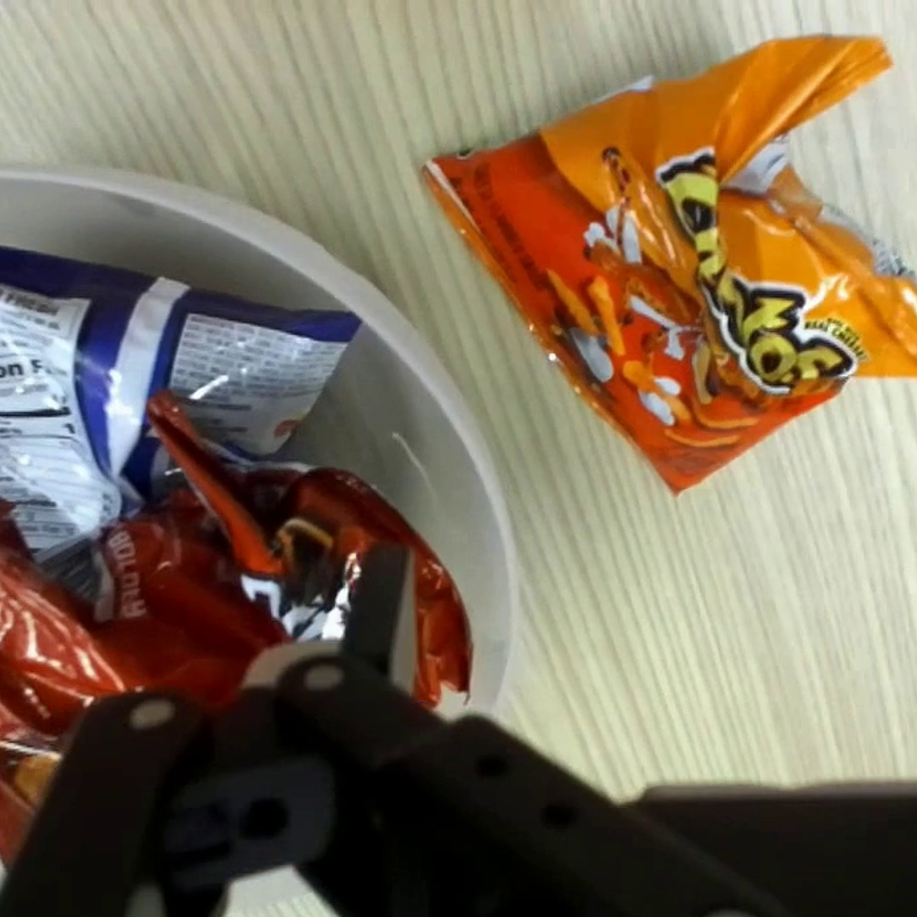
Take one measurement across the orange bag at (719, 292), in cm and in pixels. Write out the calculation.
Physical size ~ 9.0 cm
Opposite edges: (645, 86), (769, 431)
Size in pixels = sqrt((769 - 645)**2 + (431 - 86)**2) = 367 px
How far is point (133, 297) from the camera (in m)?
0.234
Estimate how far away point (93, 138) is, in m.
0.265
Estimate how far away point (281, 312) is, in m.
0.240
